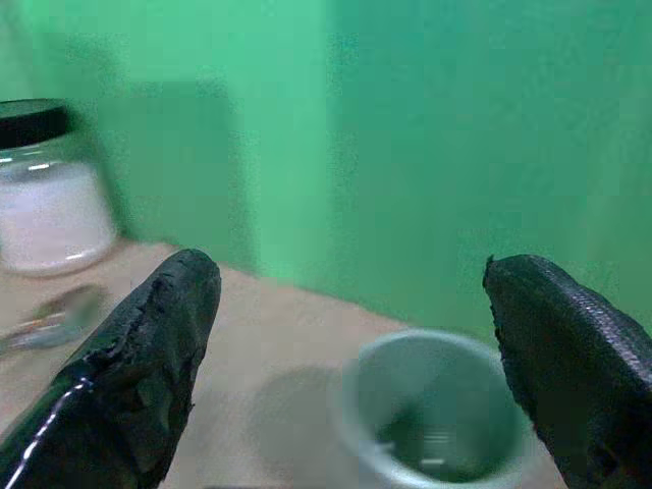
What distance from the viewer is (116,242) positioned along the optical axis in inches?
17.78

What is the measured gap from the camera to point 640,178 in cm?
20.8

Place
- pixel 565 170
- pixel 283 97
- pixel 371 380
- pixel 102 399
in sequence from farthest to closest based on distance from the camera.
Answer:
pixel 283 97, pixel 565 170, pixel 371 380, pixel 102 399

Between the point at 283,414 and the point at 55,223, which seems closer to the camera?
the point at 283,414

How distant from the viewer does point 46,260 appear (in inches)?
16.02

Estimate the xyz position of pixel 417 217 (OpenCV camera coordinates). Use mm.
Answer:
(63, -15, 281)

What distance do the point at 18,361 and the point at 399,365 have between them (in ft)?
0.946

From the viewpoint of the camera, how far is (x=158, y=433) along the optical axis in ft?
0.222

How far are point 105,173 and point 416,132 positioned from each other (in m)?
0.336

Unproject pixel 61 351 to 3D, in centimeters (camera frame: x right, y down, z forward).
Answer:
(-20.1, 8.6, 31.3)

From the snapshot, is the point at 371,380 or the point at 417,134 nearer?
the point at 371,380

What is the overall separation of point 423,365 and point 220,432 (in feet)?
0.427

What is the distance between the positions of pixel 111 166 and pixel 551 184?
1.361ft

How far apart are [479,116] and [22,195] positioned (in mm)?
396

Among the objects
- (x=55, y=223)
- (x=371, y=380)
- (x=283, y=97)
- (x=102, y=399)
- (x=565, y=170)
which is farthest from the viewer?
(x=55, y=223)

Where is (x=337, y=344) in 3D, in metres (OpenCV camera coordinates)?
(0.009, 0.078, 0.304)

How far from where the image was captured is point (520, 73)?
21.4 centimetres

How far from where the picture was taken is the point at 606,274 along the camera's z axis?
0.236 metres

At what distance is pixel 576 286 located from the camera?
77mm

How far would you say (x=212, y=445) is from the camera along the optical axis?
238 millimetres

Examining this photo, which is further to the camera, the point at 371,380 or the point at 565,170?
the point at 565,170

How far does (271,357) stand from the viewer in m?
0.297
